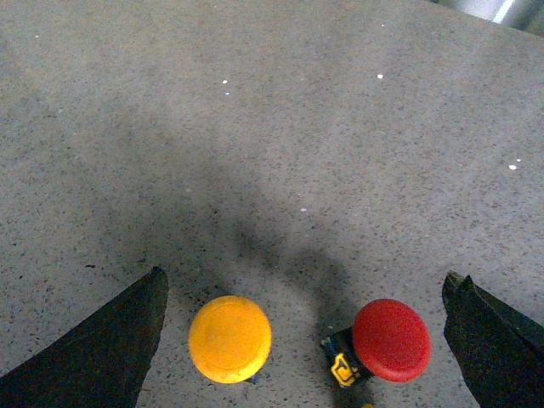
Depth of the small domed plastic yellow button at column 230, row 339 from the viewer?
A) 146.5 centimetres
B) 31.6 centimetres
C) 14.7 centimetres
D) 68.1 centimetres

C

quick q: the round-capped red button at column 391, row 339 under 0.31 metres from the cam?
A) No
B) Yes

B

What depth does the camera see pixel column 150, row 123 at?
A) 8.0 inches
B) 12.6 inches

B

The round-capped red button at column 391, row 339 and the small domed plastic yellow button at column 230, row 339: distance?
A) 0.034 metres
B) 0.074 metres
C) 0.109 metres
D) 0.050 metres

B

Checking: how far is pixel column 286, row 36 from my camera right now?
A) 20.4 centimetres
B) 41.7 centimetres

B

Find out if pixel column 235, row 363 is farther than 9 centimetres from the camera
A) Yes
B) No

A

